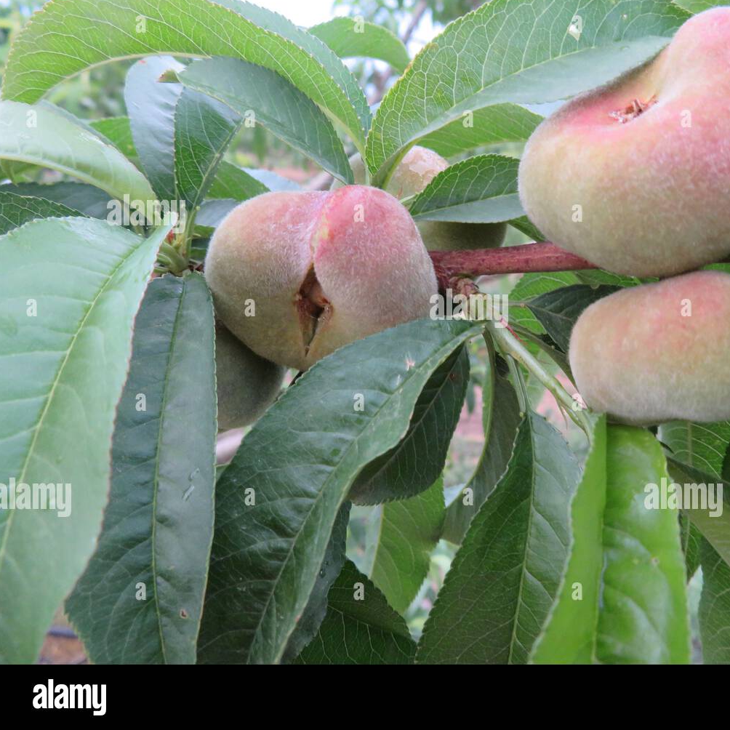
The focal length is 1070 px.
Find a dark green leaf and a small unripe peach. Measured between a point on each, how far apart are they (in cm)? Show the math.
Dark green leaf: pixel (156, 489), depth ≈ 19.8 cm
Small unripe peach: pixel (671, 151), depth ≈ 18.6 cm
Gap across the image ≈ 11.1 cm
Depth gap = 19.8 − 18.6 = 1.2 cm
Straight-line distance = √(gap across the image² + depth gap²) = √(11.1² + 1.2²) = 11.2 cm
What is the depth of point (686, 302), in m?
0.190
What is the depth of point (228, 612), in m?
0.198
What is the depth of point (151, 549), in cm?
19.5
